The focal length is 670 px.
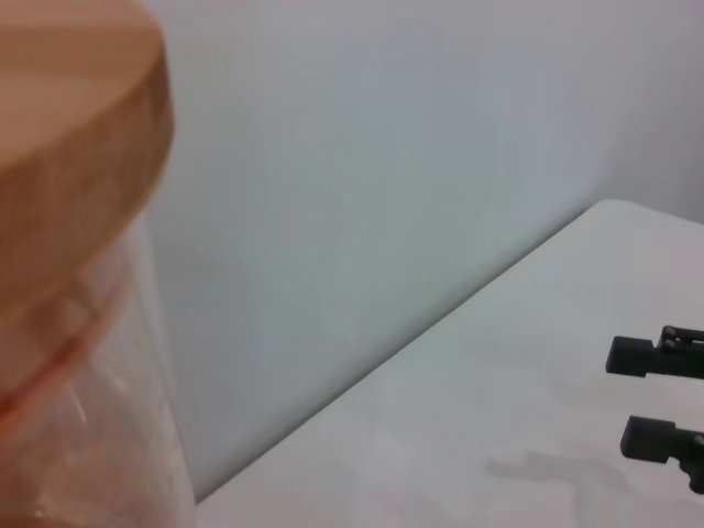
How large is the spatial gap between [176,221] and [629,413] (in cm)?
37.6

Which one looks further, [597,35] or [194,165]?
[597,35]

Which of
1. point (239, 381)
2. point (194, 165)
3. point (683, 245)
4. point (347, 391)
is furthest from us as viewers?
point (683, 245)

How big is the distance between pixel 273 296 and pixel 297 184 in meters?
0.074

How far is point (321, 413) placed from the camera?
1.653 ft

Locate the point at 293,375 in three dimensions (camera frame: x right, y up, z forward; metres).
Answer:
(-0.036, -0.076, 0.469)

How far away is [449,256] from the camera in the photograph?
561 mm

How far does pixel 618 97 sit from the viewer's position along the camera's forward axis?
66.7 centimetres

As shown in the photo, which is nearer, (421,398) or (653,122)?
(421,398)

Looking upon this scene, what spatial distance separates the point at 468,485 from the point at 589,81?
0.373 meters

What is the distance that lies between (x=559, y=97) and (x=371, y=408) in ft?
1.014

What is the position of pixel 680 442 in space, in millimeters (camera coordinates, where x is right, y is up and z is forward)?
(154, -81, 311)

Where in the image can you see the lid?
(76, 133)

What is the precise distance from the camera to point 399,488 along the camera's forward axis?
0.453 metres

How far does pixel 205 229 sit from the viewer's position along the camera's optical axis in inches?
13.92

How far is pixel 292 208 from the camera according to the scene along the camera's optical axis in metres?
0.394

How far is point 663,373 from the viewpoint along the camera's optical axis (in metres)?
0.366

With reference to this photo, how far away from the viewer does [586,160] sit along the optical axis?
0.678 metres
